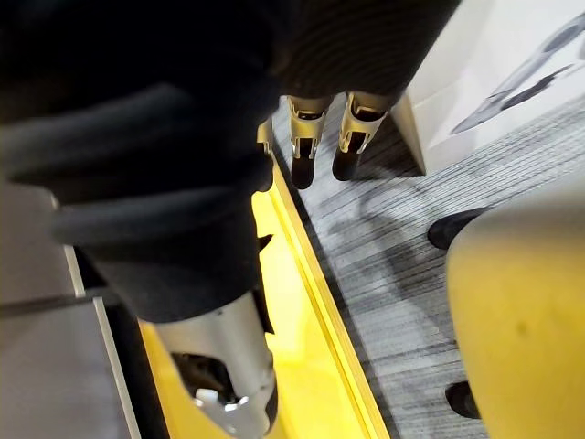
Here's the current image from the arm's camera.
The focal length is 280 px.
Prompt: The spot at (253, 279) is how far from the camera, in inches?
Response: 3.1 inches

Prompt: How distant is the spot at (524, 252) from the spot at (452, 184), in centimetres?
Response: 45.7 centimetres

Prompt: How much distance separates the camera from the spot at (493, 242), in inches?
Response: 5.3 inches

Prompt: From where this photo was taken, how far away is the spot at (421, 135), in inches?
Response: 12.5 inches

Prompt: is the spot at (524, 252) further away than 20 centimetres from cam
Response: Nope

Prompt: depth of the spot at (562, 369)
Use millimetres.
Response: 98 millimetres

